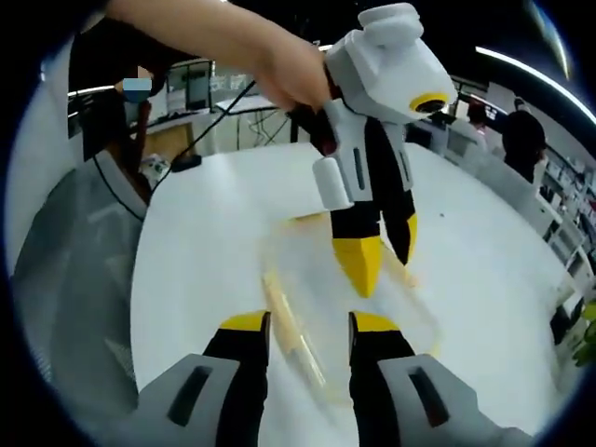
Please identify which of the spot at pixel <356, 147> and the spot at pixel <446, 175> is nearest the camera.
The spot at pixel <356, 147>.

camera to the spot at pixel <333, 110> distance pls
In metres, please.
Approximately 0.104 m.

How far off is the spot at pixel <265, 284> from whoever took this picture? In metres, please.
Approximately 0.225 m.

which one closer to camera, the spot at pixel <319, 225> or the spot at pixel <165, 347>?
The spot at pixel <165, 347>.

